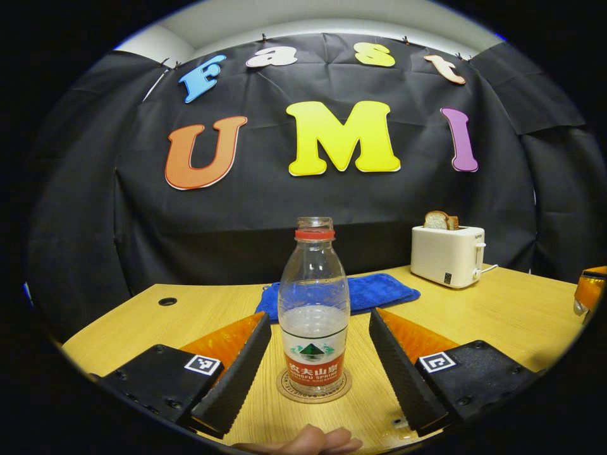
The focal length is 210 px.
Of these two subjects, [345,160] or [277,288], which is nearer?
[277,288]

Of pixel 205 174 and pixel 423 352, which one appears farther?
pixel 205 174

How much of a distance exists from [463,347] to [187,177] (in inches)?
27.68

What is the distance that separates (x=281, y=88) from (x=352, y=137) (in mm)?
347

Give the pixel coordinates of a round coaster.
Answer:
(289,388)

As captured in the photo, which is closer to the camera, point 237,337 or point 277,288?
point 237,337

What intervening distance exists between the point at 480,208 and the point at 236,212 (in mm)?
801

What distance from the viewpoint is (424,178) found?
1.760 ft

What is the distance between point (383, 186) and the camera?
0.549 metres

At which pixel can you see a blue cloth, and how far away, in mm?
(374, 291), 390 mm

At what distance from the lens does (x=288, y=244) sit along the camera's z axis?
552 mm

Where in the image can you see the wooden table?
(507, 309)

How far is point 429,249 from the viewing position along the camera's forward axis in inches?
17.51

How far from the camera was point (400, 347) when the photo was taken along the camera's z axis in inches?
3.21

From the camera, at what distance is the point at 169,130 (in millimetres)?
558

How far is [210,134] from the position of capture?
1.858 ft

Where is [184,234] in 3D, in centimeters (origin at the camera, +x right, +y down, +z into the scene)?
(-36.5, 2.1, 54.1)

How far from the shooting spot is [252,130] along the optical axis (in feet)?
1.848

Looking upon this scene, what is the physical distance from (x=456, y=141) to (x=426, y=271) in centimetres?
53.1

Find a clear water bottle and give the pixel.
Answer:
(313, 316)

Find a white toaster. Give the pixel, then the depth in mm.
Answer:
[447, 256], 380 mm

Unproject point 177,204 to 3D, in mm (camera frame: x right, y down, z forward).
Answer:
(-393, -82, 538)
